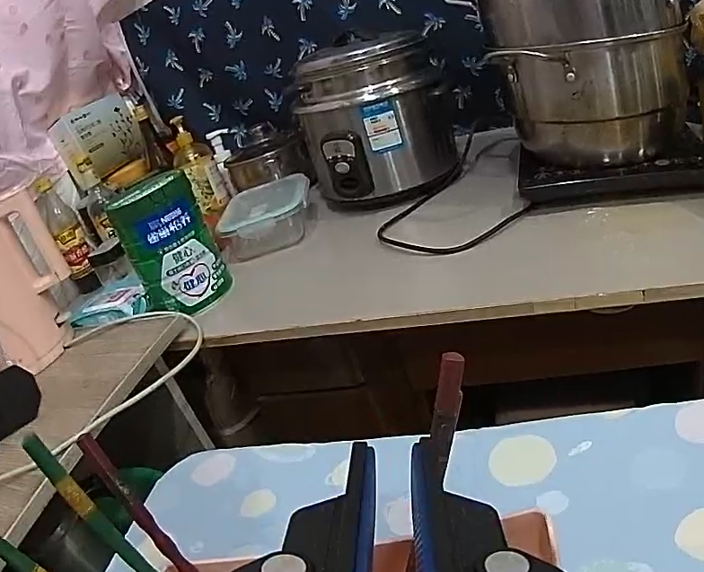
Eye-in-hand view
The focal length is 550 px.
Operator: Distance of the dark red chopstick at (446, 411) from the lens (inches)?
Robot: roughly 7.5 inches
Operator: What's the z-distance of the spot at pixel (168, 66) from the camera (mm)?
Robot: roughly 1181 millimetres
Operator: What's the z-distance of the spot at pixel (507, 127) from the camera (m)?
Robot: roughly 1.083 metres
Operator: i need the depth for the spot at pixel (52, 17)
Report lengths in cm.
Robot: roughly 93.2 centimetres
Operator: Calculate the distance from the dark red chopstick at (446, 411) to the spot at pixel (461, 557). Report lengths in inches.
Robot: roughly 4.4 inches
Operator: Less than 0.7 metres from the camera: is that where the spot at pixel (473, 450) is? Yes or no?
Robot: yes
